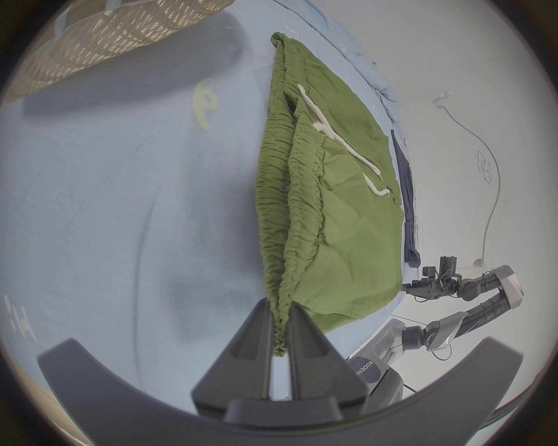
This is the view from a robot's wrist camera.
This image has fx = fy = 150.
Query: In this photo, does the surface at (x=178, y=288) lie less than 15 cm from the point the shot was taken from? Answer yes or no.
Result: Yes
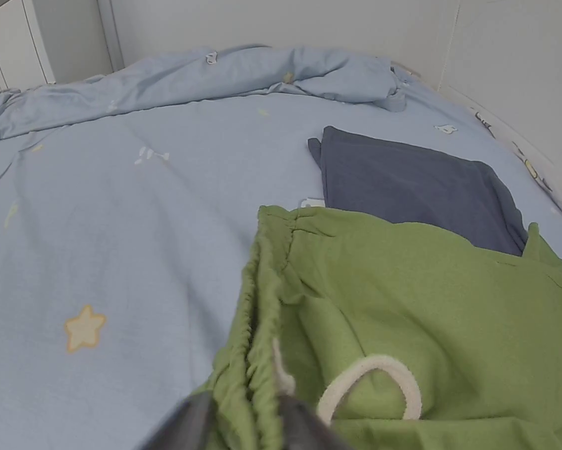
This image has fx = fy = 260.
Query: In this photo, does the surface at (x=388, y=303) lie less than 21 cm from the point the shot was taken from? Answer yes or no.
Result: Yes
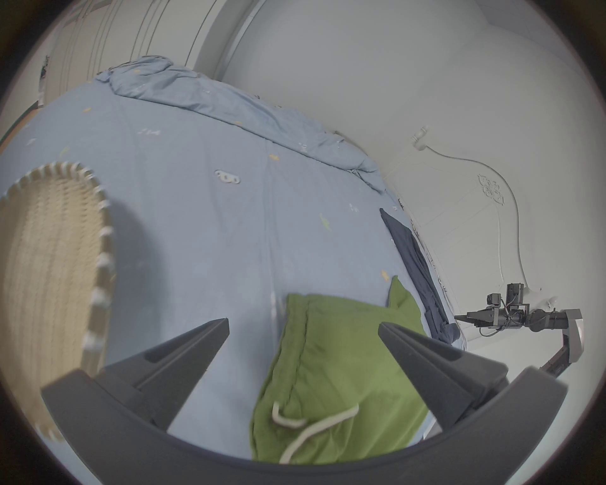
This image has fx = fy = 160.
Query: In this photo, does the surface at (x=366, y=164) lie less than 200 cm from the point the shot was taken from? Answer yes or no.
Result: Yes
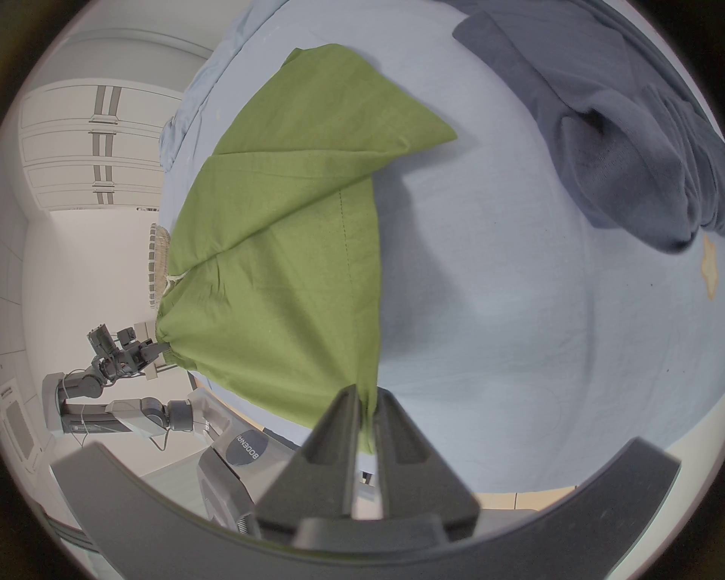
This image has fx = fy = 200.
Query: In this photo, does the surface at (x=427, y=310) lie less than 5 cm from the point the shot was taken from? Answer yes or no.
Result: No
